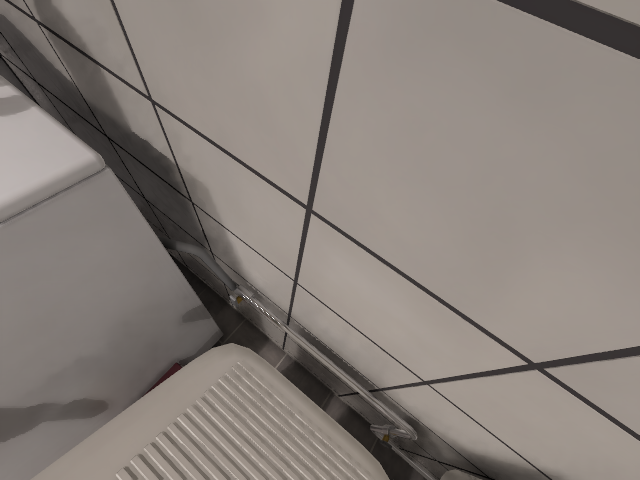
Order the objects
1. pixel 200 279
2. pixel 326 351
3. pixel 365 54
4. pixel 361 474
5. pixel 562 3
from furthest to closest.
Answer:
pixel 200 279 → pixel 326 351 → pixel 361 474 → pixel 365 54 → pixel 562 3

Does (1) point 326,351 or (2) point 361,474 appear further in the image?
(1) point 326,351

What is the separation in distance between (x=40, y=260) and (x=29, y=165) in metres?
0.10

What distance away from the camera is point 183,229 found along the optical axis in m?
0.70

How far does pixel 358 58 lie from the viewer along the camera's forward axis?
0.508ft

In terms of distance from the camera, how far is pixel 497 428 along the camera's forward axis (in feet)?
1.18

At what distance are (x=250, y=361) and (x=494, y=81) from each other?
426 millimetres

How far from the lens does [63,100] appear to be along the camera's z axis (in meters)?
0.58

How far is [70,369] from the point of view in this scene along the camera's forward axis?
429mm

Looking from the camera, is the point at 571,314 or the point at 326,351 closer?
the point at 571,314

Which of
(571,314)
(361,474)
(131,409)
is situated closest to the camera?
(571,314)

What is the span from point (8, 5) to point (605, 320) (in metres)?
0.81

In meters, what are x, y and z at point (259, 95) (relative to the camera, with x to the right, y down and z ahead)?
(-0.049, -0.118, 0.221)

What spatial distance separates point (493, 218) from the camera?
16.9 cm

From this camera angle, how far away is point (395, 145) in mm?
177

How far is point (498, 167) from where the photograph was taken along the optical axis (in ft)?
0.49

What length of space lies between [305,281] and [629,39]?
38.2cm

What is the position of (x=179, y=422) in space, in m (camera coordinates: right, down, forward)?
(-0.156, 0.202, 0.301)

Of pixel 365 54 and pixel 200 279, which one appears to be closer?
pixel 365 54

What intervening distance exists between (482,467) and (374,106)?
2.179ft

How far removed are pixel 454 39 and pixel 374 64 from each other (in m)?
0.04

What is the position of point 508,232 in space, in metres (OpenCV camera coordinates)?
(0.118, -0.005, 0.170)

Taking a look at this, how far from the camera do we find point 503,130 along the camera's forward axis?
136 millimetres
